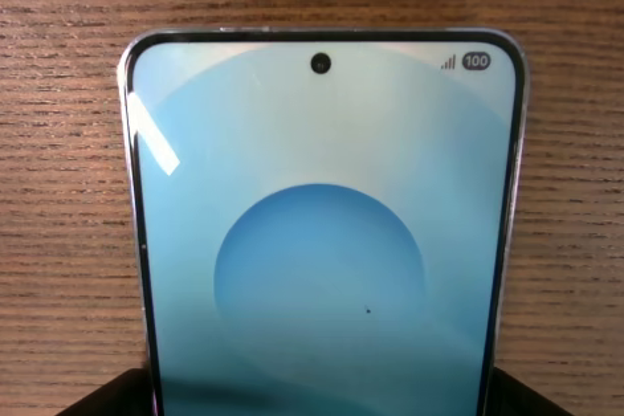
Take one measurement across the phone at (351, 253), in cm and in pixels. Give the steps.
True size ~ 7.0 cm
Opposite edges: (138, 253), (506, 253)
Apparent size = 506 - 138 = 368 px
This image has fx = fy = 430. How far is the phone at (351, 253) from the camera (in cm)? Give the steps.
Distance from the camera = focal length * true size / apparent size = 430 * 7.0 / 368 = 8.2 cm
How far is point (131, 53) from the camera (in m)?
0.074
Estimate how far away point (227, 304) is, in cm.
8.3
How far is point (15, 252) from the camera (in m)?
0.094
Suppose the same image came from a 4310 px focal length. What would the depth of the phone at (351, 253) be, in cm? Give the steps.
Distance from the camera = focal length * true size / apparent size = 4310 * 7.0 / 368 = 82.0 cm
